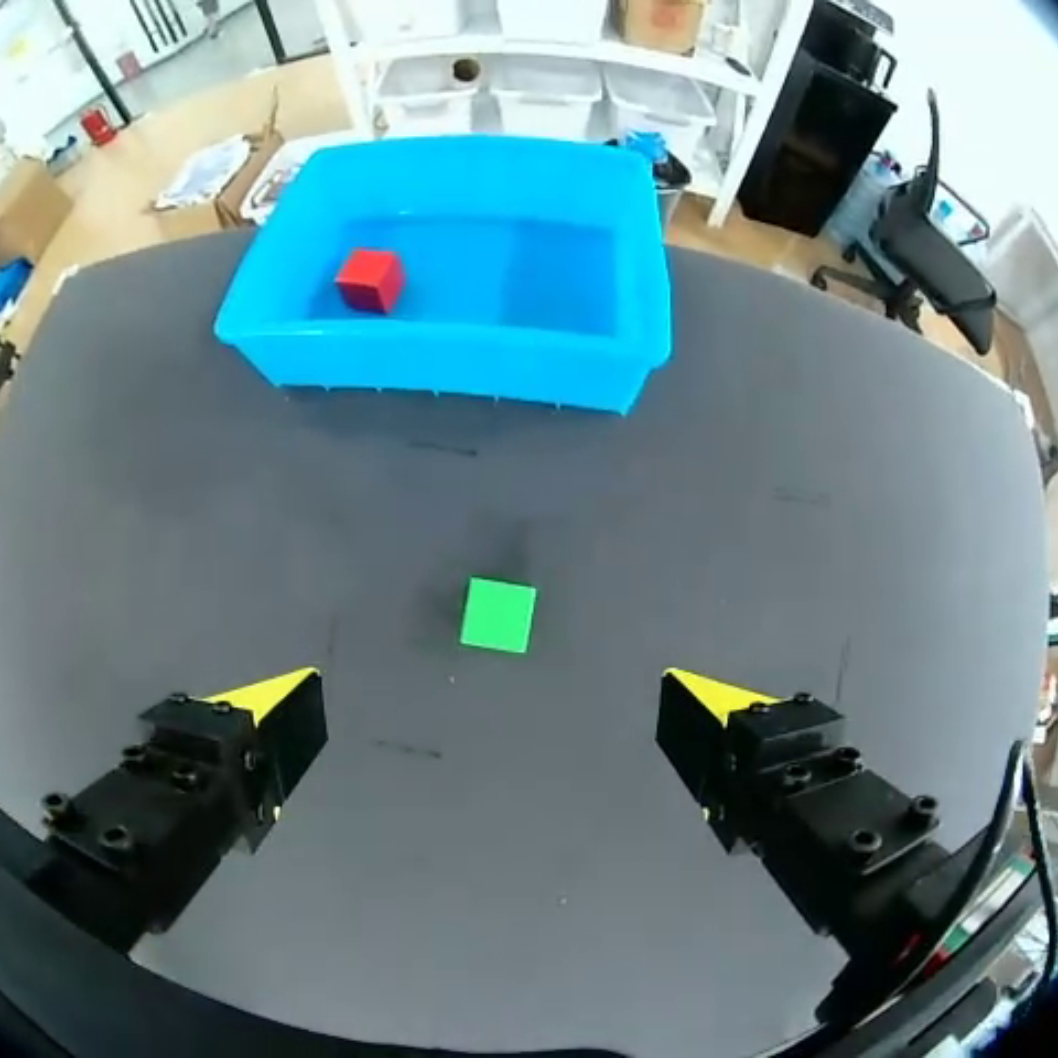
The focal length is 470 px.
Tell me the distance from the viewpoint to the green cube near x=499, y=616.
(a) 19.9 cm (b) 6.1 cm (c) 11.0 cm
a
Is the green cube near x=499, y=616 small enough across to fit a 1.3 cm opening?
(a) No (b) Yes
a
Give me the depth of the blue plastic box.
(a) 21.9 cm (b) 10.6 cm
a
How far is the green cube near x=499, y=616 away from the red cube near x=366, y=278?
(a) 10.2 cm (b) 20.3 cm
b
